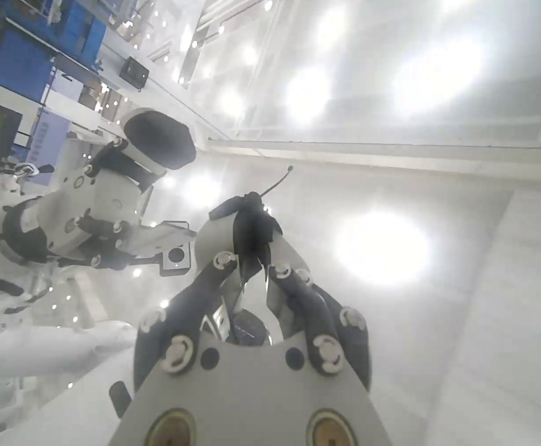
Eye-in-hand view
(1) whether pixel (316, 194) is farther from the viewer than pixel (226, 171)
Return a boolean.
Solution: False
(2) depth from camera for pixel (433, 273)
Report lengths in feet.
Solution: 5.7
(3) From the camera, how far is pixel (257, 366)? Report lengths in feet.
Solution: 0.2
